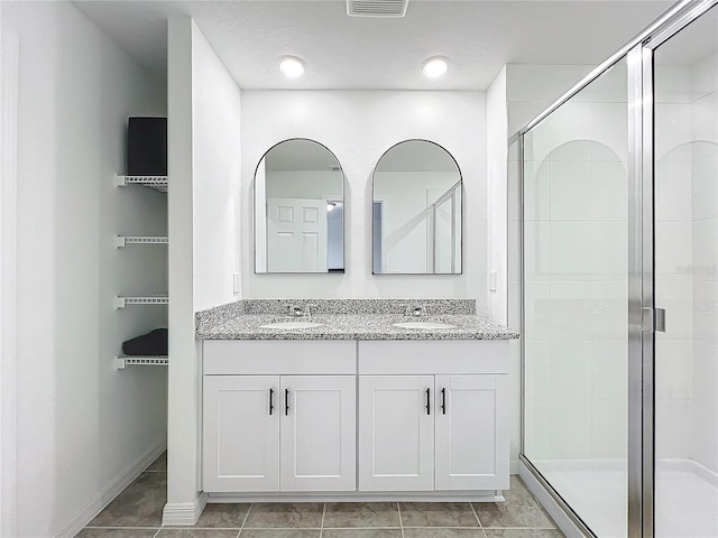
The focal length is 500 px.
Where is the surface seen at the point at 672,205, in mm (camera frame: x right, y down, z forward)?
(973, -197, 1543)

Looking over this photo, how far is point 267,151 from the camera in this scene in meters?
3.16

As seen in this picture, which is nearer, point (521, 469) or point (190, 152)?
point (190, 152)

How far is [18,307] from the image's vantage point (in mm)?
1837

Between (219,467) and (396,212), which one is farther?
(396,212)

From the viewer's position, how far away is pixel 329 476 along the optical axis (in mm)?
2428

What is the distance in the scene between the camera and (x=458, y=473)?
7.99 ft

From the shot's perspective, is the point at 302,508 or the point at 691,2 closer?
the point at 691,2

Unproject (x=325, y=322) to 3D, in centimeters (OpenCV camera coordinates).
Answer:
(-19, 31, 286)

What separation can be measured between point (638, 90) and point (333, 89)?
191 centimetres

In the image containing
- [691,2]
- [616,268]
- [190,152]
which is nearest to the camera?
[691,2]

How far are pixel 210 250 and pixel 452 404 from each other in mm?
1454

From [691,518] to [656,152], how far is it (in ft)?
3.73

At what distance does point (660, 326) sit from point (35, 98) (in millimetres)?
2390

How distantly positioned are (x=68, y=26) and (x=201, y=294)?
1.30m

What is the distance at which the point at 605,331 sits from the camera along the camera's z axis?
1949mm

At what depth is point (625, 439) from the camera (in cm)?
177

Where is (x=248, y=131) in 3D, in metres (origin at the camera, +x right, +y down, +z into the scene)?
(-0.70, -0.87, 3.16)

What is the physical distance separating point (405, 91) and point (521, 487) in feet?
7.95

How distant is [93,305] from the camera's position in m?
2.34

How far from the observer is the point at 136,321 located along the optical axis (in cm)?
279

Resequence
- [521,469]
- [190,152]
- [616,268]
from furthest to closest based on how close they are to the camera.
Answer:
[521,469] > [190,152] > [616,268]

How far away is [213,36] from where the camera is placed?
244cm
